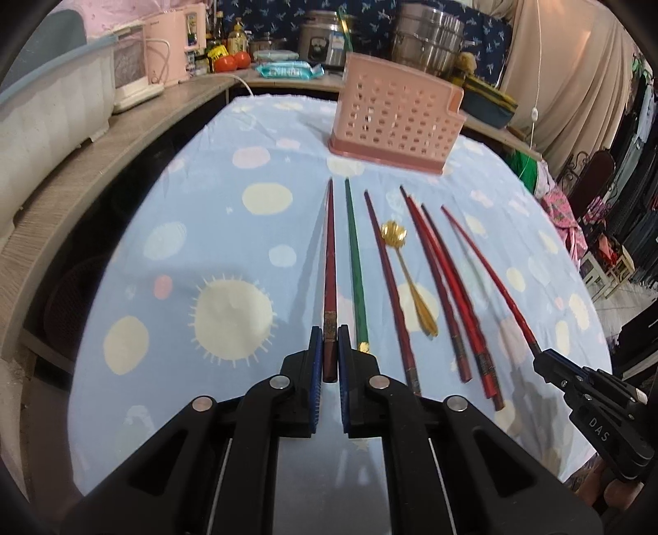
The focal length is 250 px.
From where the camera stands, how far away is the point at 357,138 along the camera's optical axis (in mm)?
311

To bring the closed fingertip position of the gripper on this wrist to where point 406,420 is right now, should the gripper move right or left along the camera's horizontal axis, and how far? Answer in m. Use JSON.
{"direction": "right", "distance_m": 0.022}

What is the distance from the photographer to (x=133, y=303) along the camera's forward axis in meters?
0.160

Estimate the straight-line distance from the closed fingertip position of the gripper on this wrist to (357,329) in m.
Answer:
0.056

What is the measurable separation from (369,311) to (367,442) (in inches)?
3.89

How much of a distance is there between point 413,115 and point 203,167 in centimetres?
28.1

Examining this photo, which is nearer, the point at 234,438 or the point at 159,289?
the point at 234,438

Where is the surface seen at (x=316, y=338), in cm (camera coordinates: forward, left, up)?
(11.1, 0.6, -3.2)

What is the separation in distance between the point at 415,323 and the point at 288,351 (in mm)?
102

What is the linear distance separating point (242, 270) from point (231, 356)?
0.071m

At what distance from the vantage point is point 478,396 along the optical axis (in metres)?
0.158

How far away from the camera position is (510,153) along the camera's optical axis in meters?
0.784

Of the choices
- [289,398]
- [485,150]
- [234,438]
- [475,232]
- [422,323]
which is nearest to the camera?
[234,438]

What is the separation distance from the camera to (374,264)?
0.731ft

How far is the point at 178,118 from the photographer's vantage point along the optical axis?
0.315m

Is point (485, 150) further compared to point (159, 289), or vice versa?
point (485, 150)

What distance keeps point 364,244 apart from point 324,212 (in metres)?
0.054

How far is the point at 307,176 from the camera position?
0.934ft

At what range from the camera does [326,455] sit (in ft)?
0.412

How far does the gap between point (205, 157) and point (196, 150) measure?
31 millimetres

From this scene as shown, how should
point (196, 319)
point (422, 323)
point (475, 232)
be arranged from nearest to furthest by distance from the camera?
1. point (196, 319)
2. point (422, 323)
3. point (475, 232)

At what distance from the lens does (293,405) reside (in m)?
0.072

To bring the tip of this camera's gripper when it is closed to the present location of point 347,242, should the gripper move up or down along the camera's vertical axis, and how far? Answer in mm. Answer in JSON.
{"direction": "up", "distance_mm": 57}

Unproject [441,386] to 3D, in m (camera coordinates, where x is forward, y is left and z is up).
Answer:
(0.162, -0.084, -0.090)

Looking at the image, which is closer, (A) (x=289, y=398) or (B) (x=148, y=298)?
(A) (x=289, y=398)

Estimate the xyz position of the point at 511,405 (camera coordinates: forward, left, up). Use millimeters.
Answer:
(153, -158, -120)

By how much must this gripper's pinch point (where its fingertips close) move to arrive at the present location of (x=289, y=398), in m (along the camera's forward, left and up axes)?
(-0.056, 0.013, -0.008)
